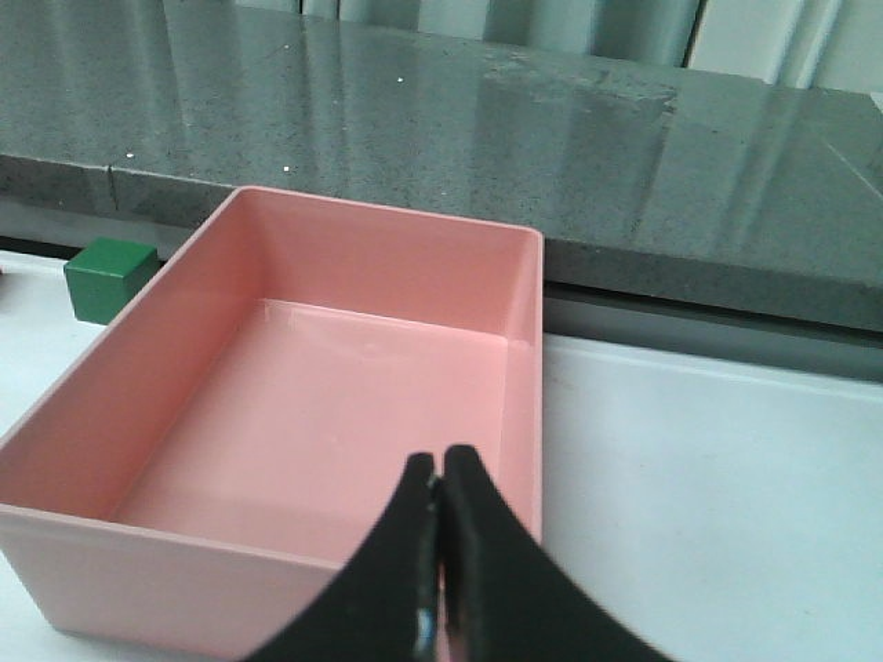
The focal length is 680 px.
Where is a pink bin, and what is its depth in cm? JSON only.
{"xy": [210, 462], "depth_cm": 42.8}
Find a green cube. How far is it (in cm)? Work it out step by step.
Location: (108, 272)
Edges: (73, 307), (137, 242)
Apparent size = sqrt((137 - 73)^2 + (307 - 242)^2) = 91 px
Actual size: about 6.9 cm
Depth = focal length * actual size / apparent size = 680 * 6.9 / 91 = 51.6 cm
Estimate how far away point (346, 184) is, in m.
0.577
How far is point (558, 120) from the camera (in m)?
0.779
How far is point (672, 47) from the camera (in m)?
1.058
